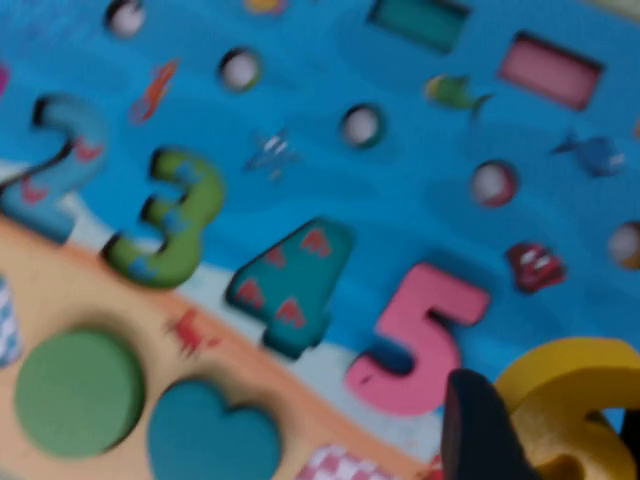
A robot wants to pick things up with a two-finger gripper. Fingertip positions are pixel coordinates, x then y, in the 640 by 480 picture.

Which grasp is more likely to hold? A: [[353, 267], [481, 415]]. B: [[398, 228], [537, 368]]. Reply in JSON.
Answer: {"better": "A", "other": "slips"}

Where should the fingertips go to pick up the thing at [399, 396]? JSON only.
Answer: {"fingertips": [[318, 275], [519, 417]]}

